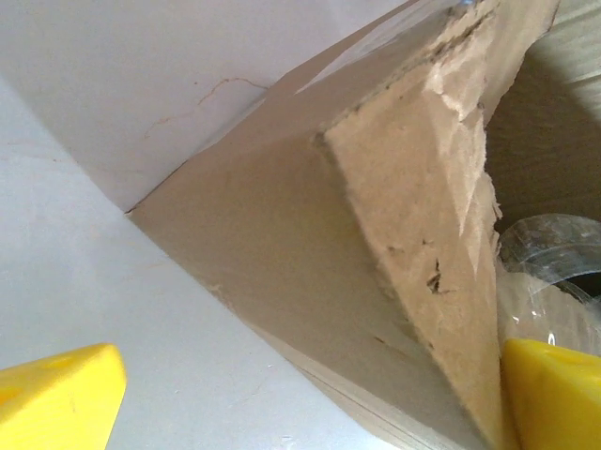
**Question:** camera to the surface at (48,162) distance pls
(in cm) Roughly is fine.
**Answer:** About 16cm.

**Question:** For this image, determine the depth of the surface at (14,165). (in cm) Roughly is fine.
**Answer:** 16cm from the camera.

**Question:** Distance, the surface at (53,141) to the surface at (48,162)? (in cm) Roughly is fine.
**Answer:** Just about 1cm.

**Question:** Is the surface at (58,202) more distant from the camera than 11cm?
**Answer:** yes

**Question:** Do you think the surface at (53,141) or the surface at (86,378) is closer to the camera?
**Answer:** Should be the surface at (86,378).

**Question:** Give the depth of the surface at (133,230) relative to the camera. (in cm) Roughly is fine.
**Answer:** Approximately 18cm.

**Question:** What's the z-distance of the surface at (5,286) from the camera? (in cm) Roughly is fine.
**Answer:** It's 15cm away.

